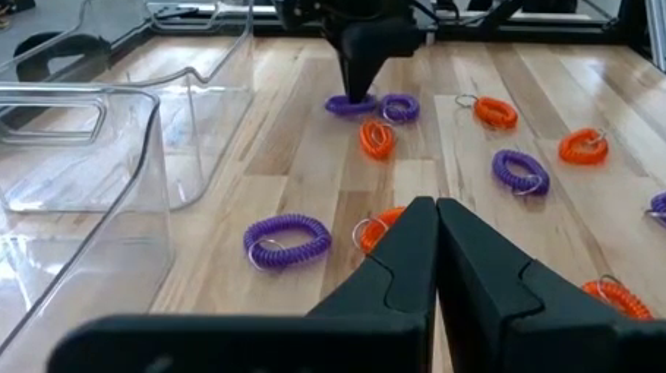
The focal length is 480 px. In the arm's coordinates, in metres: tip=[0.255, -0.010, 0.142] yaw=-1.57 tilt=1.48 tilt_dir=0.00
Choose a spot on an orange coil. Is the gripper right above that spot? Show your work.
Orange coil: at (581, 149)
Where the gripper would land: below the image
Error right in the image ≈ 0.155 m
Error up in the image ≈ 0.292 m
Image right, in the arm's axes = (cos(yaw), sin(yaw)) = (cos(-1.57), sin(-1.57)) = (0.001, -1.000)
Image up, in the arm's axes = (-sin(yaw), cos(yaw)) = (1.000, 0.001)
Move = error right · image right + error up · image up = 0.155 · (0.001, -1.000) + 0.292 · (1.000, 0.001) = (0.292, -0.155) m
Goal = tip + move = (0.255, -0.010) + (0.292, -0.155) = (0.547, -0.165) m
Length of the move = √(0.292² + (-0.155)²) = 0.331 m
Lined up (within 0.02 m)? 0.331 ≥ 0.02, so no
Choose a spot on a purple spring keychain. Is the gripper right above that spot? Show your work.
Purple spring keychain: at (533, 185)
Where the gripper would land: below the image
Error right in the image ≈ 0.097 m
Error up in the image ≈ 0.233 m
Image right, in the arm's axes = (cos(yaw), sin(yaw)) = (cos(-1.57), sin(-1.57)) = (0.001, -1.000)
Image up, in the arm's axes = (-sin(yaw), cos(yaw)) = (1.000, 0.001)
Move = error right · image right + error up · image up = 0.097 · (0.001, -1.000) + 0.233 · (1.000, 0.001) = (0.233, -0.097) m
Goal = tip + move = (0.255, -0.010) + (0.233, -0.097) = (0.488, -0.107) m
Length of the move = √(0.233² + (-0.097)²) = 0.252 m
Lined up (within 0.02 m)? 0.252 ≥ 0.02, so no
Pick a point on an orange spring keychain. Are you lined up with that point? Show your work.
Orange spring keychain: at (363, 236)
Where the gripper would land: below the image
Error right in the image ≈ -0.032 m
Error up in the image ≈ 0.169 m
Image right, in the arm's axes = (cos(yaw), sin(yaw)) = (cos(-1.57), sin(-1.57)) = (0.001, -1.000)
Image up, in the arm's axes = (-sin(yaw), cos(yaw)) = (1.000, 0.001)
Move = error right · image right + error up · image up = -0.032 · (0.001, -1.000) + 0.169 · (1.000, 0.001) = (0.169, 0.032) m
Goal = tip + move = (0.255, -0.010) + (0.169, 0.032) = (0.424, 0.022) m
Length of the move = √(0.169² + 0.032²) = 0.172 m
Lined up (within 0.02 m)? 0.172 ≥ 0.02, so no
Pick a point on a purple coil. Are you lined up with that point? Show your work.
Purple coil: at (272, 259)
Where the gripper would land: below the image
Error right in the image ≈ -0.086 m
Error up in the image ≈ 0.143 m
Image right, in the arm's axes = (cos(yaw), sin(yaw)) = (cos(-1.57), sin(-1.57)) = (0.001, -1.000)
Image up, in the arm's axes = (-sin(yaw), cos(yaw)) = (1.000, 0.001)
Move = error right · image right + error up · image up = -0.086 · (0.001, -1.000) + 0.143 · (1.000, 0.001) = (0.143, 0.086) m
Goal = tip + move = (0.255, -0.010) + (0.143, 0.086) = (0.398, 0.076) m
Length of the move = √(0.143² + 0.086²) = 0.167 m
Lined up (within 0.02 m)? 0.167 ≥ 0.02, so no
